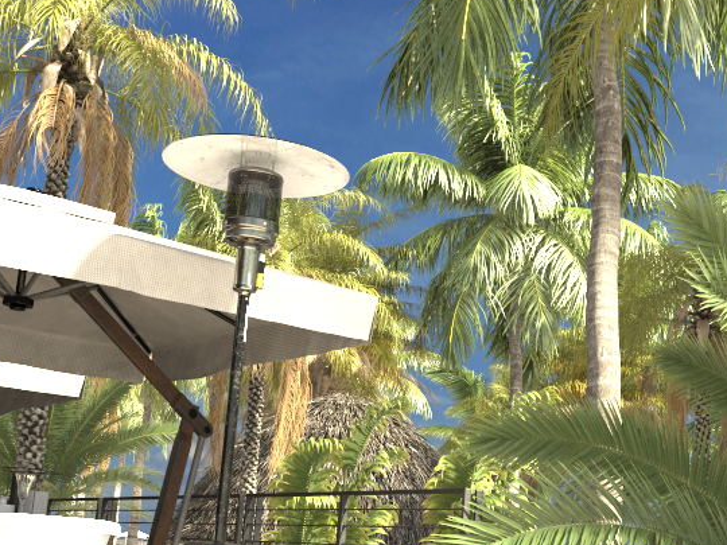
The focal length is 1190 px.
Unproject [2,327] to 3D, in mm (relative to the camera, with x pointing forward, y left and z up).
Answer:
(6855, 2002, -314)

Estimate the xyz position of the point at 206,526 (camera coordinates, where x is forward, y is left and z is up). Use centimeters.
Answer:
(2297, 299, -488)

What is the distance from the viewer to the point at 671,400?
20602 mm

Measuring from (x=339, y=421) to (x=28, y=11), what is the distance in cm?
1010

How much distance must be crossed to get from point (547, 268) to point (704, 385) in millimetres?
24956

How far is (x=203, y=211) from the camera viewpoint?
4176 centimetres

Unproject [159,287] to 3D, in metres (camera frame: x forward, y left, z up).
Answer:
(4.81, 0.80, -0.06)

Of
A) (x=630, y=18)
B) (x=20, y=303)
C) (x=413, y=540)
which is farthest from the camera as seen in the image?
(x=413, y=540)

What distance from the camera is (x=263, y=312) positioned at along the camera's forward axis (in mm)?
5046

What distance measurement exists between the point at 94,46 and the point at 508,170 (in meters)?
12.1

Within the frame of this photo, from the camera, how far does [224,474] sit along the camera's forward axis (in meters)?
4.31

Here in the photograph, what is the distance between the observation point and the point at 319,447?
13689 mm

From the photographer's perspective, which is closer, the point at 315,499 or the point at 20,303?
the point at 20,303

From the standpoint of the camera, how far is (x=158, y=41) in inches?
769

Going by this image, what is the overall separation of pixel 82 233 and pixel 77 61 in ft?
50.2

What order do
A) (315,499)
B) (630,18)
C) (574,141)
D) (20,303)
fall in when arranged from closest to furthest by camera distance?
1. (20,303)
2. (630,18)
3. (315,499)
4. (574,141)

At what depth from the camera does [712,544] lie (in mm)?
4747

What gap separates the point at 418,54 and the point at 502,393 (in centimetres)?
2554

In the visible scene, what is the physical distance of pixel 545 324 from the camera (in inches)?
1140

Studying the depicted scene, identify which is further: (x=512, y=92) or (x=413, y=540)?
(x=512, y=92)

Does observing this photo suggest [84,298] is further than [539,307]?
No

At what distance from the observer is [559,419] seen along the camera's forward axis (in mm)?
5852

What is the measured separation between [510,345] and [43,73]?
14.5 meters
